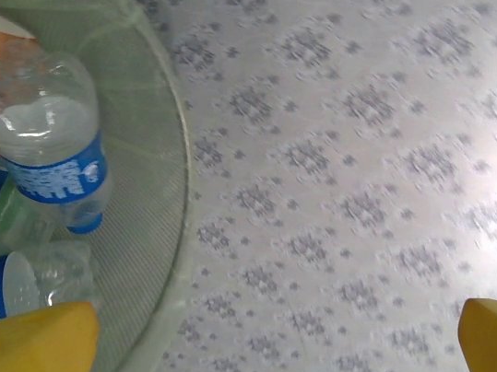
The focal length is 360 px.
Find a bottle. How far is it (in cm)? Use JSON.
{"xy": [36, 110], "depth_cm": 20.0}
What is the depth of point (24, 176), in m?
0.22
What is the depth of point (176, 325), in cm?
27.9
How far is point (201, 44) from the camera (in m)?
0.40
